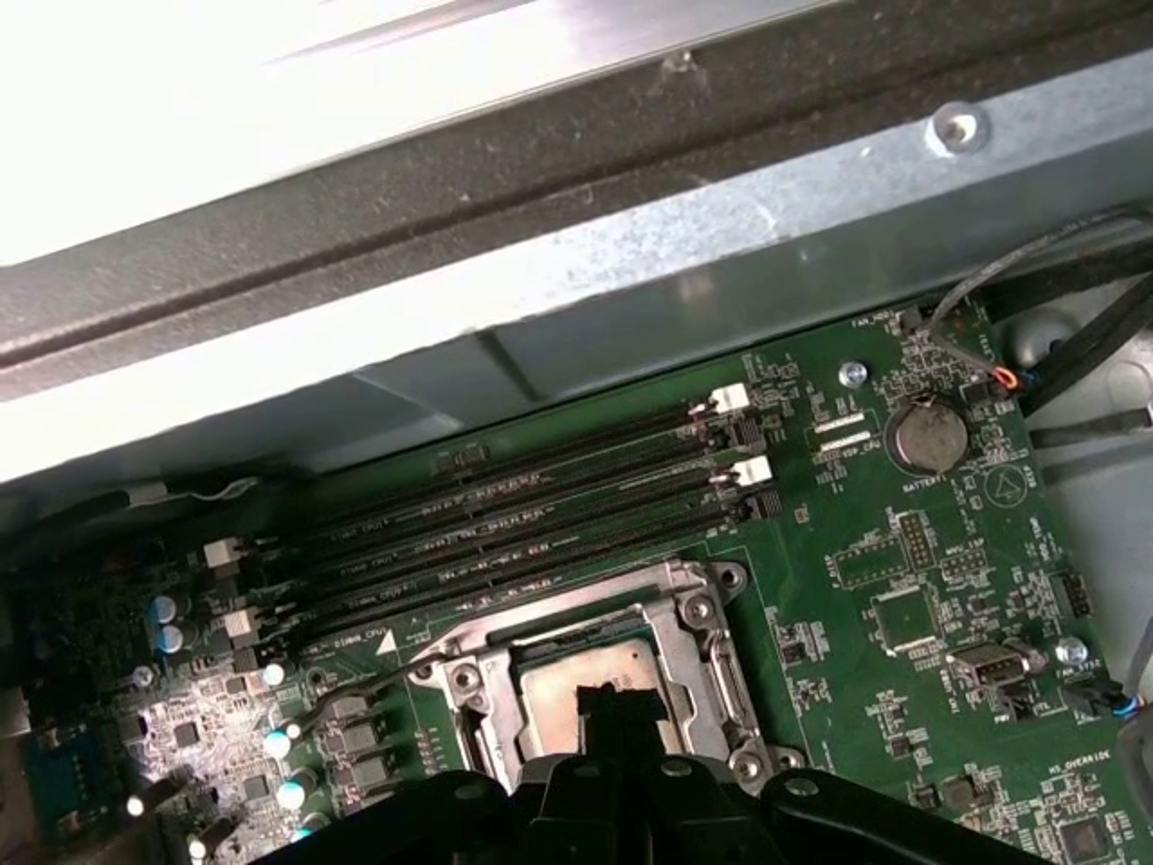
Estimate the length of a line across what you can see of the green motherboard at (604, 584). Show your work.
Physical span ~ 30.0 cm
Edge pixels: (72, 583), (1090, 585)
Apparent span = sqrt((1090 - 72)**2 + (585 - 583)**2) = 1018 px
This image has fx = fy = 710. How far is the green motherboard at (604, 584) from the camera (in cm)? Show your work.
Distance = focal length * physical span / apparent span = 710 * 30.0 / 1018 = 20.9 cm
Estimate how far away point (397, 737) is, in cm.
20.9
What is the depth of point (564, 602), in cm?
20.8
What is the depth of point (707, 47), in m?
0.062
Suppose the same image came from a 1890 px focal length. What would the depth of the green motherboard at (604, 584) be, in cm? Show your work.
Distance = focal length * physical span / apparent span = 1890 * 30.0 / 1018 = 55.7 cm
